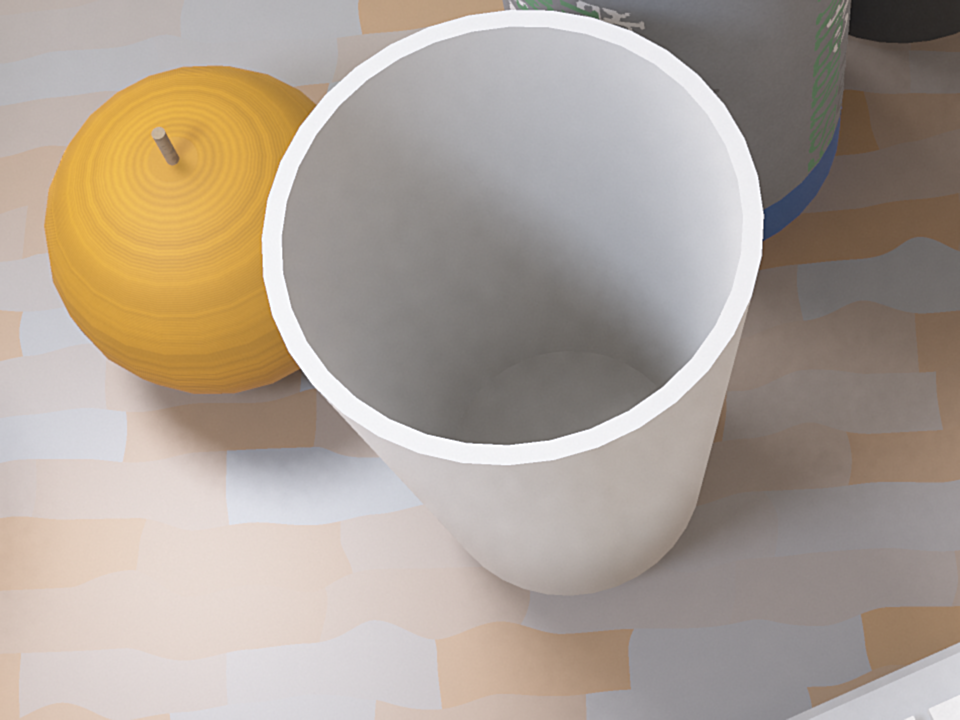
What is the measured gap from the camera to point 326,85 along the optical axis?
449mm

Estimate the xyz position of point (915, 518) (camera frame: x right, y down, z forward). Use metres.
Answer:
(0.085, 0.031, 0.395)

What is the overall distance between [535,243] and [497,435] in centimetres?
4.9

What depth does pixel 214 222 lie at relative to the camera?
373 mm

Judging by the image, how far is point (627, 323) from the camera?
0.40 meters

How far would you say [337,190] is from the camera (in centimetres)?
32.9

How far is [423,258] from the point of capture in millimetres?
365

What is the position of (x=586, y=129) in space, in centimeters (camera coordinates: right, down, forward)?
(1.8, -3.9, 34.1)

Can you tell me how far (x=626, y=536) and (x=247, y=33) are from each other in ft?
0.54

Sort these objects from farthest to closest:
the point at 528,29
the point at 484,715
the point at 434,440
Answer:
the point at 484,715, the point at 528,29, the point at 434,440

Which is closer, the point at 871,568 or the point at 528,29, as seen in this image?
the point at 528,29

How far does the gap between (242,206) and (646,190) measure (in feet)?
0.25

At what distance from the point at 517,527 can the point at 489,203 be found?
0.203ft

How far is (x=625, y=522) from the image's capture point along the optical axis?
347 mm

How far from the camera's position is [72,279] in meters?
0.39

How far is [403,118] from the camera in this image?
332 mm

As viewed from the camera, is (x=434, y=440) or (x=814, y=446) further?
(x=814, y=446)

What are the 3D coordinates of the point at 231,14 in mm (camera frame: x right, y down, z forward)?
(-56, -78, 459)

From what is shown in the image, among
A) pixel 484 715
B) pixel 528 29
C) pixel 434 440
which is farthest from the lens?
pixel 484 715

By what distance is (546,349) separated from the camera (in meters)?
0.41

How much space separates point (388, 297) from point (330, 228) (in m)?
0.03

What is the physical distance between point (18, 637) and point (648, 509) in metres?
0.14
